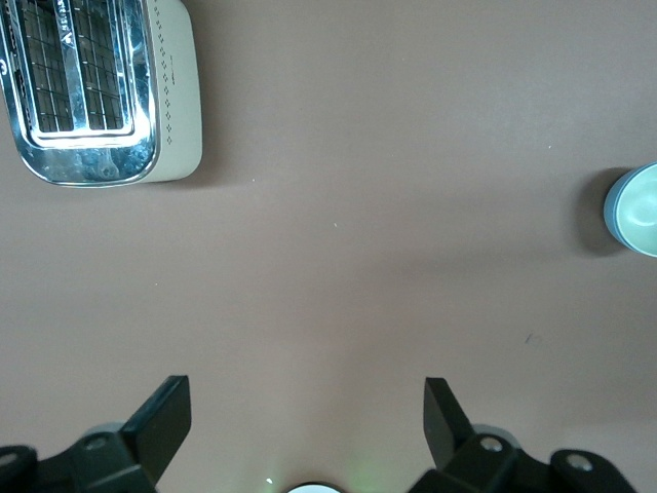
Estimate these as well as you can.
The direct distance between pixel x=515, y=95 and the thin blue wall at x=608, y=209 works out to 21.6 cm.
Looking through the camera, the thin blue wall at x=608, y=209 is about 58.0 cm away.
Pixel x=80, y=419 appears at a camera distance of 67.1 cm.
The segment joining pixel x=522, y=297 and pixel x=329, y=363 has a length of 33.0 cm.
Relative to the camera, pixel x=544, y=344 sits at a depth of 65.3 cm.
